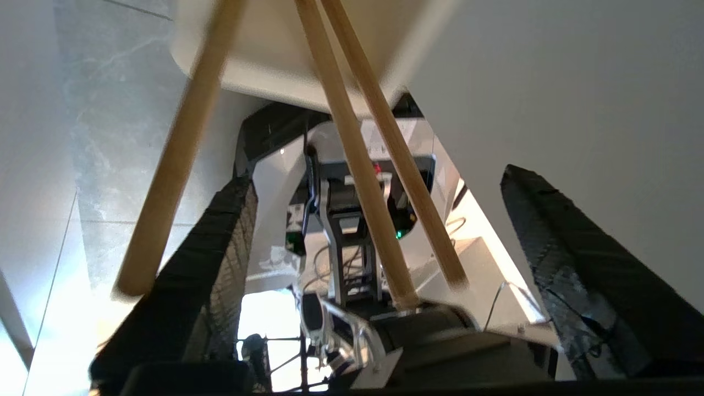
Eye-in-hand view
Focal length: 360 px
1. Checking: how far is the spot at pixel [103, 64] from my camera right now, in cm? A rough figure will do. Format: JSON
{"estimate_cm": 64}
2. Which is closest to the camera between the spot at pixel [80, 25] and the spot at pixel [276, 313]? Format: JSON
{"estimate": "spot at pixel [80, 25]"}
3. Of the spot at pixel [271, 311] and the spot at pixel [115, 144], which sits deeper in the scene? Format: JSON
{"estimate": "spot at pixel [271, 311]"}
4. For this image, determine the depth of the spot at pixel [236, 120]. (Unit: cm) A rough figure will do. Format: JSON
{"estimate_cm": 82}
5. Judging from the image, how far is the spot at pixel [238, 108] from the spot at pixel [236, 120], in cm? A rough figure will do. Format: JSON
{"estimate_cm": 4}
